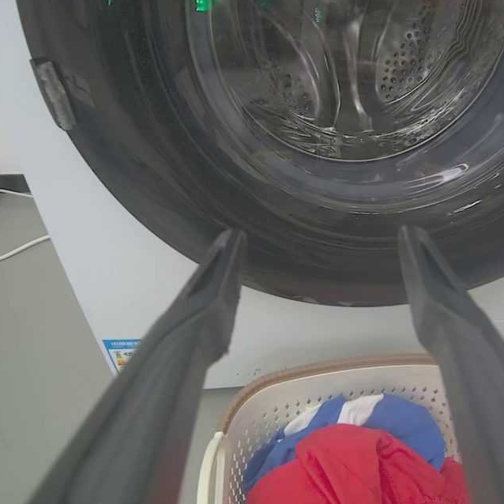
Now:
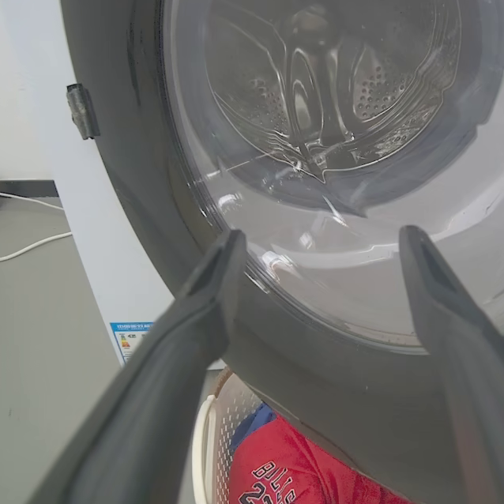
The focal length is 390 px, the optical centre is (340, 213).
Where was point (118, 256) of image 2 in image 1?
[108, 265]
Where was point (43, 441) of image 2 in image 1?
[33, 470]
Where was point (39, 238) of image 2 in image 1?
[35, 236]
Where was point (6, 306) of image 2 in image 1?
out of view
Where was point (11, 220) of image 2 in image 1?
[5, 216]
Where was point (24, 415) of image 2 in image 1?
[14, 438]
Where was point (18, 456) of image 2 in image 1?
[6, 487]
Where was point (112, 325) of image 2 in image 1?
[105, 343]
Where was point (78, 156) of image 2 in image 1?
[51, 148]
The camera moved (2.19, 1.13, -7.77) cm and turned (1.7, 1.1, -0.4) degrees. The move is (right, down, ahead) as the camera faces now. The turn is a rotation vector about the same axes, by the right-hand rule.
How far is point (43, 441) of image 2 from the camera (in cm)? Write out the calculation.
Same point in image 1: (33, 470)
Lens distortion: too large to triangulate
Depth: about 52.2 cm
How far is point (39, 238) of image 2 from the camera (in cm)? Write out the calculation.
Same point in image 1: (35, 236)
Lens distortion: too large to triangulate
Depth: about 89.5 cm
